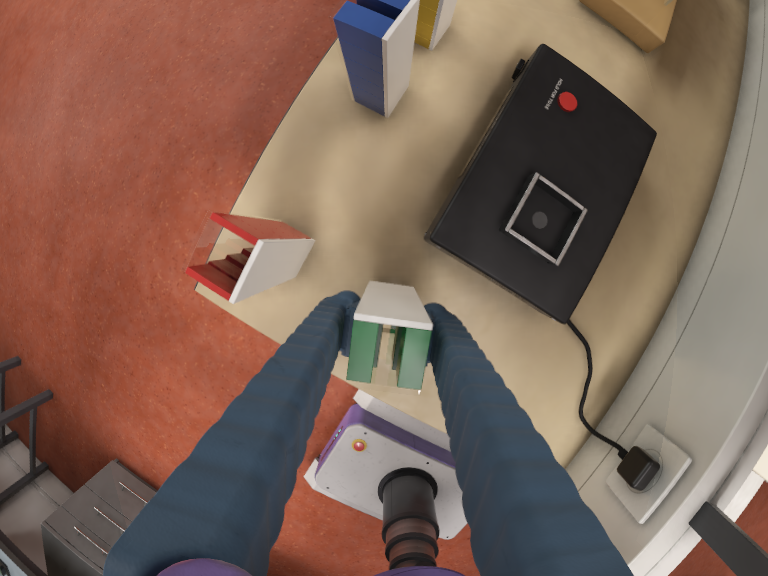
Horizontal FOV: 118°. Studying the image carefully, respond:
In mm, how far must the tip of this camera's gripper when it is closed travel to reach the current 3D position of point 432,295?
112

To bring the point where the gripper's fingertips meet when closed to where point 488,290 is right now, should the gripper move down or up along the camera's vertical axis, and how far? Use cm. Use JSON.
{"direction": "up", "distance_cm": 2.9}

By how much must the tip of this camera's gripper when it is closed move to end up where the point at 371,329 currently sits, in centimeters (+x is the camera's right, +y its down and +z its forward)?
(-1.1, -0.8, -8.5)

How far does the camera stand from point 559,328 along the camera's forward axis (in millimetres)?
403

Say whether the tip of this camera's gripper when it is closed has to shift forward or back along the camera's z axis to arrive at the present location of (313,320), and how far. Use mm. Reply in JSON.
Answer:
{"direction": "back", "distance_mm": 82}

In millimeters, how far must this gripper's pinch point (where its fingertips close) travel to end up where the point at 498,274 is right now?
112

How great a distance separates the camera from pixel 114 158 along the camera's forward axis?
120.1 cm

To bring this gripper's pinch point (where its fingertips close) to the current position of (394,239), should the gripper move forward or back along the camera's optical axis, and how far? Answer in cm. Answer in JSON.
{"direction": "forward", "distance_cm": 9.1}

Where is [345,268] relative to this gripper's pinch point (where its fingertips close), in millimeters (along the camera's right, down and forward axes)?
(-44, -53, 96)

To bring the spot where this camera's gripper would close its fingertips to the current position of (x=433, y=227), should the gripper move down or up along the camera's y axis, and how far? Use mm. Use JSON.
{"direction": "up", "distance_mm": 87}

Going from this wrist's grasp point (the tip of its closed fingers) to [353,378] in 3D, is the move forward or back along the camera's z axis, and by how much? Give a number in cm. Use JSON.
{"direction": "back", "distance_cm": 8.1}

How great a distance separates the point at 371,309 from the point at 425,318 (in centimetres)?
3.4

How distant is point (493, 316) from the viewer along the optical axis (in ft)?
1.318

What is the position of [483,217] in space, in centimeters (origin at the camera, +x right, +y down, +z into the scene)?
(8.8, -6.2, 31.9)

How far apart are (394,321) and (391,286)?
0.147 m

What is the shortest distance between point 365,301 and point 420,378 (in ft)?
0.226

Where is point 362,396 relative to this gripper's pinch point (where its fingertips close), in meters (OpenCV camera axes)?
(-0.074, 0.326, 0.897)

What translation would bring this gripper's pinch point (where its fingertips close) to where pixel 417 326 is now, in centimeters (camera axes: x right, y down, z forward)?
(1.6, -1.0, -8.6)

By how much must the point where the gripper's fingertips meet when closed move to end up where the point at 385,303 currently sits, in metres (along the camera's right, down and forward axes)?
(-0.002, -0.021, -0.040)

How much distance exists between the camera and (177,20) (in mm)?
1120
